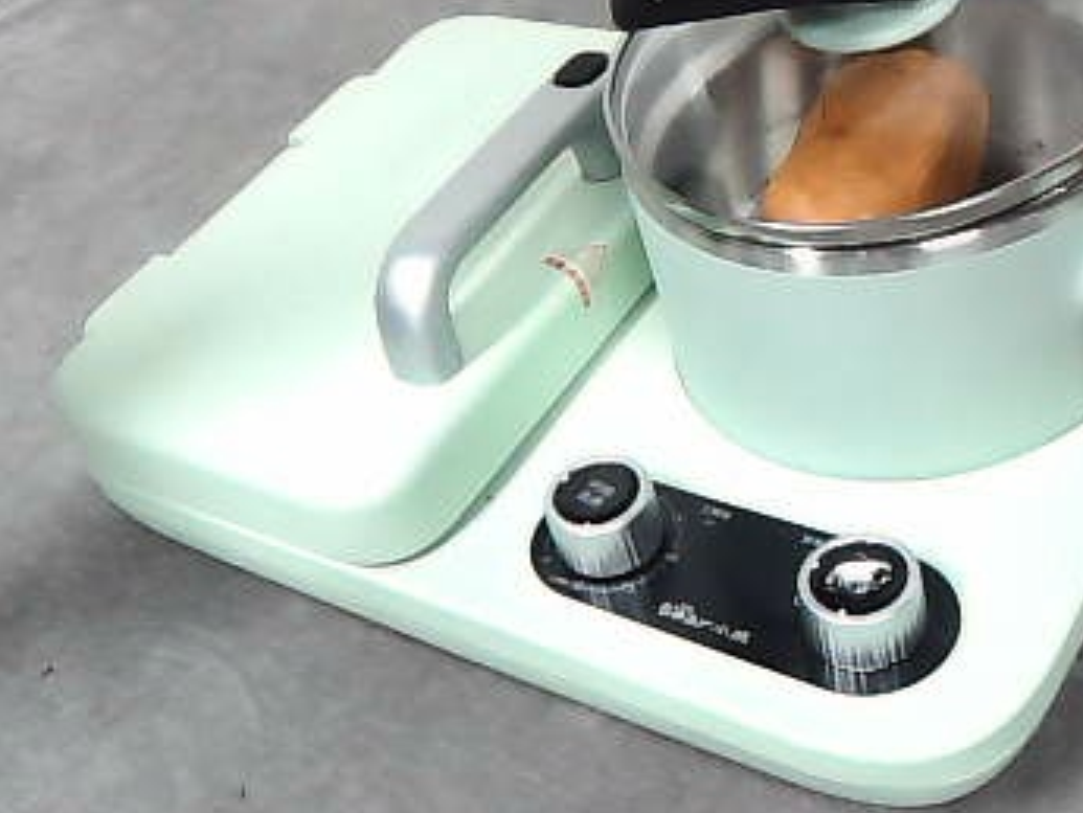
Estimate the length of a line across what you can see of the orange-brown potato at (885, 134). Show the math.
True size ≈ 5.5 cm
Endpoints: (798, 134), (987, 134)
Size in pixels = 987 - 798 = 189 px
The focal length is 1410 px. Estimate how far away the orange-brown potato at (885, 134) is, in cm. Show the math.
Depth = focal length × true size / size in pixels = 1410 × 5.5 / 189 = 41.0 cm
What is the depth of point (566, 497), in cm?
41.9
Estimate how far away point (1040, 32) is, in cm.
41.9
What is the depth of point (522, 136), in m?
0.455
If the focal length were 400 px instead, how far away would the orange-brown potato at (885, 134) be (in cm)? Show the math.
Depth = focal length × true size / size in pixels = 400 × 5.5 / 189 = 11.6 cm
